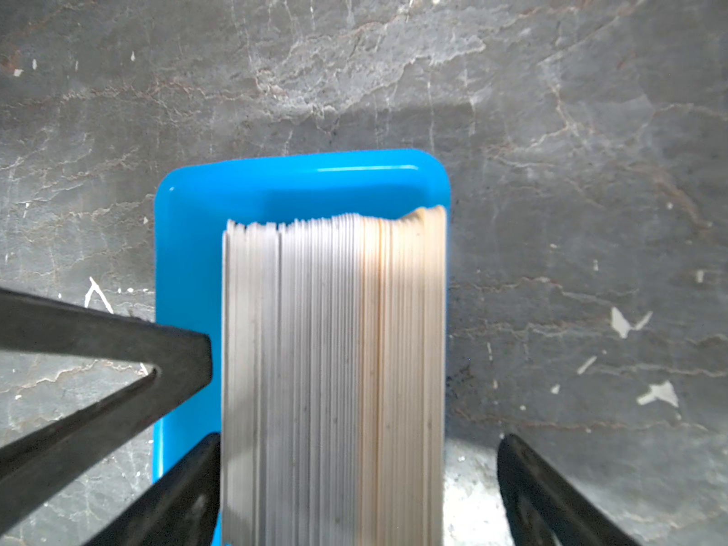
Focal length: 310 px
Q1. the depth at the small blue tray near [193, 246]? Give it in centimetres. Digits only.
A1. 10.6

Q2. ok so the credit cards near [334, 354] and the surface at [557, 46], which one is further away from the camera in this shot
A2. surface at [557, 46]

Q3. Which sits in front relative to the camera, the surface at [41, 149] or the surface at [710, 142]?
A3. surface at [710, 142]

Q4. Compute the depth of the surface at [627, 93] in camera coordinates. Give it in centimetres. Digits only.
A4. 10.4

